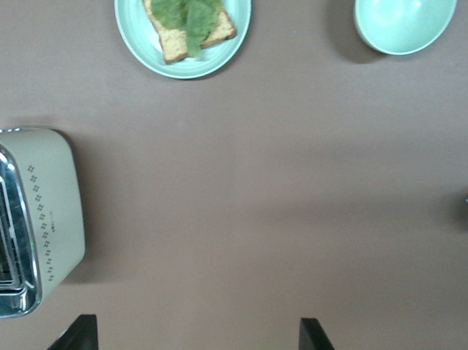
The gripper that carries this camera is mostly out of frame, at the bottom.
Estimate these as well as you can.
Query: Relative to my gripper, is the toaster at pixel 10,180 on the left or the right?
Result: Left
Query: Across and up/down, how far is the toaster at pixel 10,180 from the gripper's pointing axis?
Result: Left by 249 mm; up by 72 mm
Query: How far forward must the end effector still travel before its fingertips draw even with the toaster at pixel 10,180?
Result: About 262 mm
